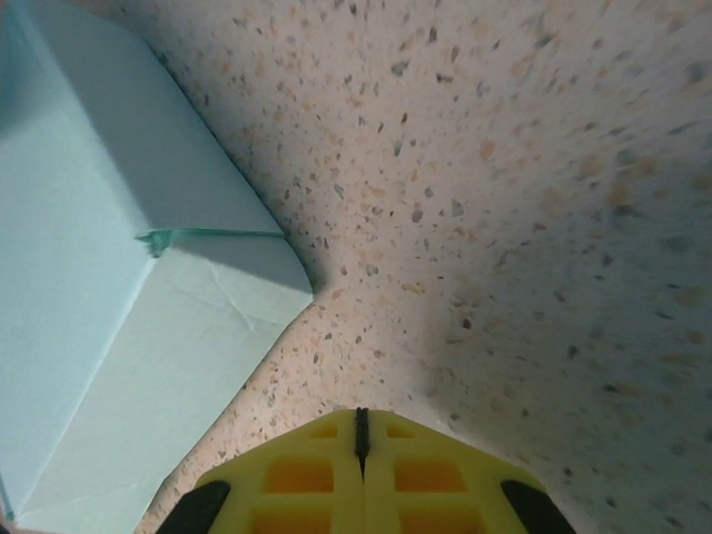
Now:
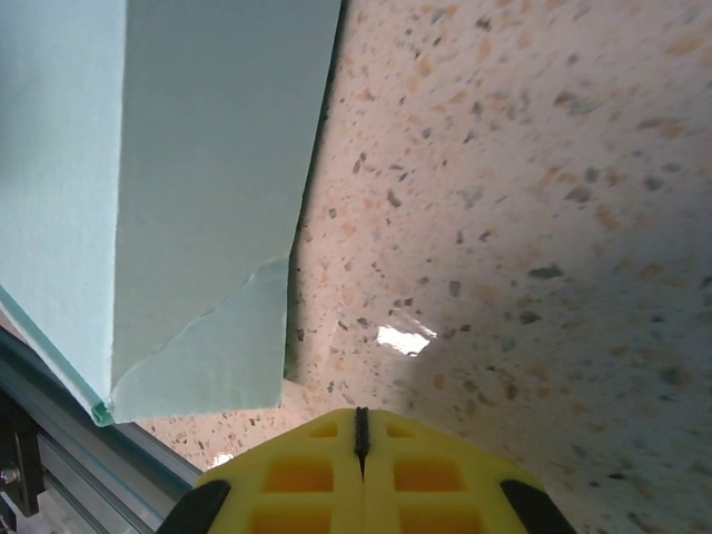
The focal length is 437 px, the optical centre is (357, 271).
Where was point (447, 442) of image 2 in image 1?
on the gripper
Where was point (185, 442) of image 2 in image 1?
out of view
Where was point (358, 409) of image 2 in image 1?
on the gripper
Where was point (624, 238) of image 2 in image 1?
out of view
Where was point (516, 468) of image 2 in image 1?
on the gripper
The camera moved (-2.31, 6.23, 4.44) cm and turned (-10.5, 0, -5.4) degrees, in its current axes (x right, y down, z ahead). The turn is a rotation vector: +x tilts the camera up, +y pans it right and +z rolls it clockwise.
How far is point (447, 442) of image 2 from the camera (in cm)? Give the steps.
Match in image 1: it moves with the camera, so can't triangulate
Estimated depth ≈ 7.4 cm
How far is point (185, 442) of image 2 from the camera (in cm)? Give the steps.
Match in image 1: out of view, so can't triangulate
Estimated depth ≈ 16.2 cm
